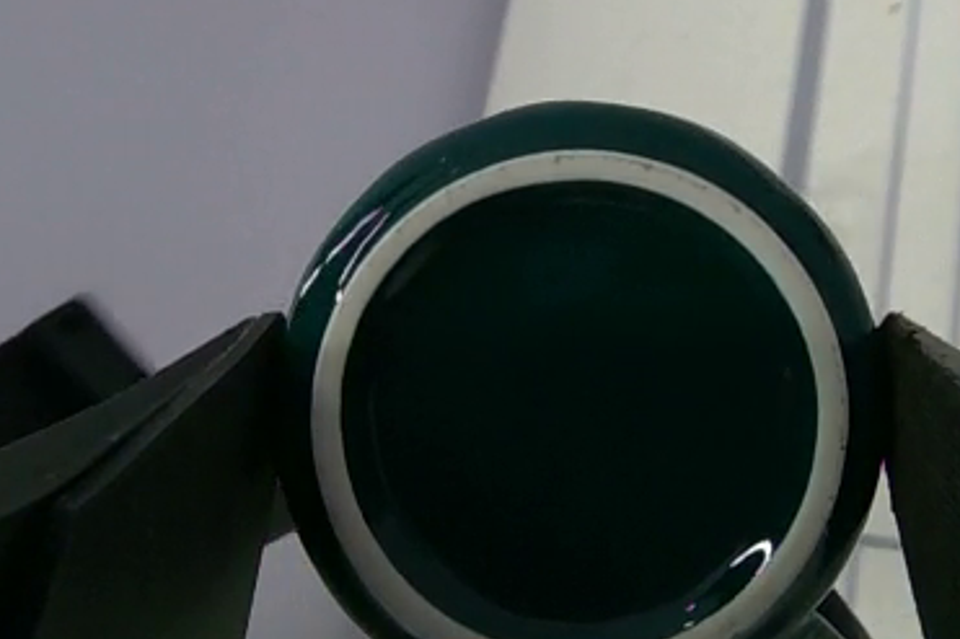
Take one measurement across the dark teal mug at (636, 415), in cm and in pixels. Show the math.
Physical size ≈ 7.6 cm
Edge pixels: (289, 399), (889, 428)
Size in pixels = √((889 − 289)² + (428 − 399)²) = 601 px
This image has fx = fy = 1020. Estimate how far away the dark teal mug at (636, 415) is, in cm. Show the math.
Distance from the camera = focal length × physical size / size in pixels = 1020 × 7.6 / 601 = 12.9 cm
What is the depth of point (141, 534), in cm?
9.3
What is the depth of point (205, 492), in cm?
10.8
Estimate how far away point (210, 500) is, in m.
0.110
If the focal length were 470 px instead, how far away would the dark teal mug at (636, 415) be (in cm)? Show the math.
Distance from the camera = focal length × physical size / size in pixels = 470 × 7.6 / 601 = 5.9 cm
